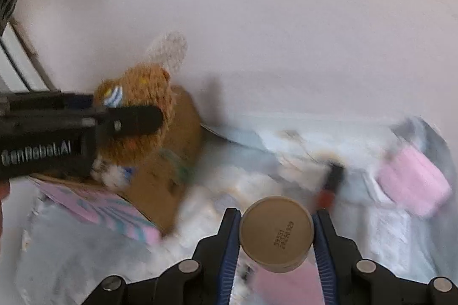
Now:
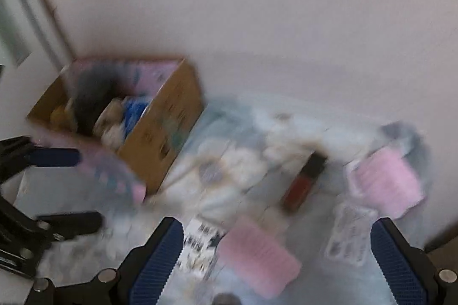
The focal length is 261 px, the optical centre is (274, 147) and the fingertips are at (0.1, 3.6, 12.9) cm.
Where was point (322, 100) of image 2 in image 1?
[329, 110]
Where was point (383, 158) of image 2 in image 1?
[403, 157]
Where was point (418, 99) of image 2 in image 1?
[426, 92]
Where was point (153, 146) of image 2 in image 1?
[159, 184]
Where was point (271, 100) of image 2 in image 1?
[275, 119]
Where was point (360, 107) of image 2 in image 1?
[368, 110]
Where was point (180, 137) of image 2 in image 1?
[186, 170]
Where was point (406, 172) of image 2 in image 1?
[429, 168]
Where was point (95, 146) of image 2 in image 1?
[96, 191]
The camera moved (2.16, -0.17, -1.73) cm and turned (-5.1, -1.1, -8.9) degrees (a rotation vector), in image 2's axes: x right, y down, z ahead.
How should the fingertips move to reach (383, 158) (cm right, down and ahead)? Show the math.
Same point in image 1: (403, 157)
Lens distortion: too large to triangulate
Depth ≈ 25.7 cm
Right of the camera ≈ 11.4 cm
Down from the camera ≈ 1.1 cm
From the fingertips = (right, down, depth) − fingertips = (11.4, 1.1, 25.7) − (0.1, 3.6, 12.9) = (11.3, -2.5, 12.8) cm
Between the fingers? no
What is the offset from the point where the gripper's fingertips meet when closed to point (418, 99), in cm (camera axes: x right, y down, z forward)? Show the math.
Same point in image 1: (426, 92)
Lens distortion: too large to triangulate
Depth ≈ 27.1 cm
Right of the camera ≈ 17.1 cm
Down from the camera ≈ -5.7 cm
From the fingertips = (right, down, depth) − fingertips = (17.1, -5.7, 27.1) − (0.1, 3.6, 12.9) = (17.0, -9.3, 14.2) cm
Between the fingers? no
